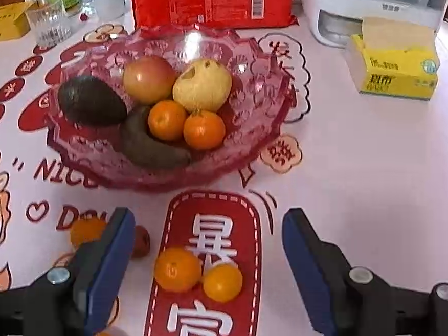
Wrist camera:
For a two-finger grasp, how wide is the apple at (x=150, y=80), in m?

Maybe 0.066 m.

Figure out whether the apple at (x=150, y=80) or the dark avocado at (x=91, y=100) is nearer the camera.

The nearer one is the dark avocado.

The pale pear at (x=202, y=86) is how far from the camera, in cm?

The camera is 34.6 cm from the pale pear at (x=202, y=86).

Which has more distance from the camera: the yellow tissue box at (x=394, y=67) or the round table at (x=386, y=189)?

The yellow tissue box is further away.

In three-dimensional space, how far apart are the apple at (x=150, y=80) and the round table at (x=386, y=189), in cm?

I get 30.5 cm.

